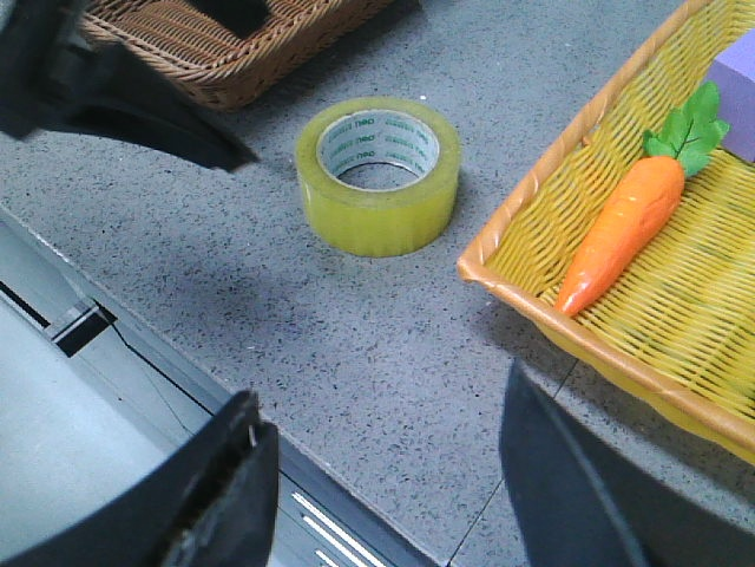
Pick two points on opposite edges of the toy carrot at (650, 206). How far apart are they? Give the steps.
True span ≈ 3.6 cm
Edges: (619, 184), (668, 219)
Span in the image = √((668 - 619)² + (219 - 184)²) = 60 px
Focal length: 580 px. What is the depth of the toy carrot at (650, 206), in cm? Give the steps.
Depth = focal length · true span / span in the image = 580 · 3.6 / 60 = 34.8 cm
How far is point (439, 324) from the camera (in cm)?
35.8
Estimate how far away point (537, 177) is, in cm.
34.1
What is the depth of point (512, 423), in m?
0.106
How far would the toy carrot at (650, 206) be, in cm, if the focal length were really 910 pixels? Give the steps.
Depth = focal length · true span / span in the image = 910 · 3.6 / 60 = 54.6 cm
